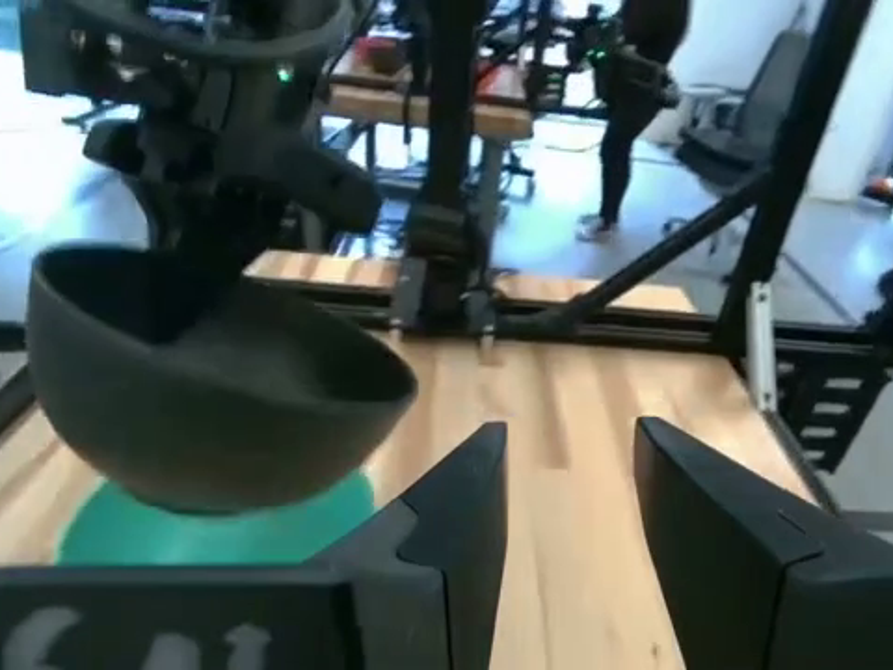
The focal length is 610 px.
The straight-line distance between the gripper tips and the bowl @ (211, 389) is 125 mm.
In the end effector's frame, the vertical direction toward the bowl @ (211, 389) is down.
